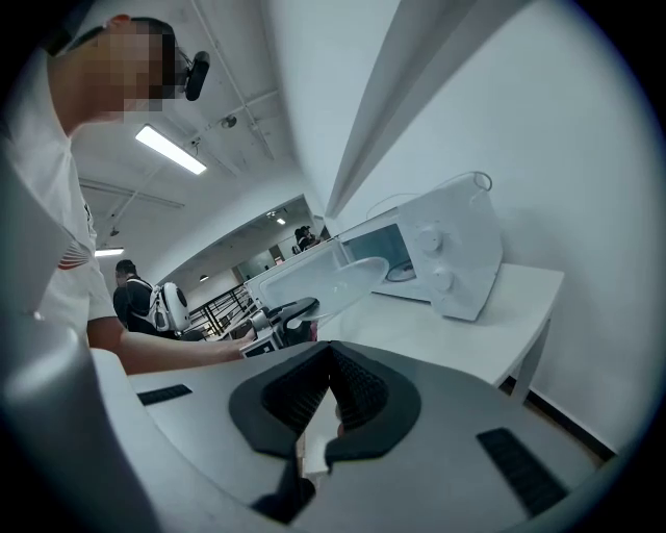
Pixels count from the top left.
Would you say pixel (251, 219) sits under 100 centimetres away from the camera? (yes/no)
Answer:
no
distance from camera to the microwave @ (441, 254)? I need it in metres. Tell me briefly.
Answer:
Looking through the camera, the microwave @ (441, 254) is about 0.237 metres away.
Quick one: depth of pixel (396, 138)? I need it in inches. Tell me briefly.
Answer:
Pixel (396, 138) appears at a camera distance of 24.5 inches.
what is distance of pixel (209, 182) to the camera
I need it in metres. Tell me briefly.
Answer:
Pixel (209, 182) sits 2.848 metres from the camera.
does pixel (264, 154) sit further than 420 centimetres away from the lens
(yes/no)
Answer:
no
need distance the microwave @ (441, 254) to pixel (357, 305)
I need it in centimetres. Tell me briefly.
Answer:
Measured point to point, the microwave @ (441, 254) and pixel (357, 305) are 37.1 centimetres apart.
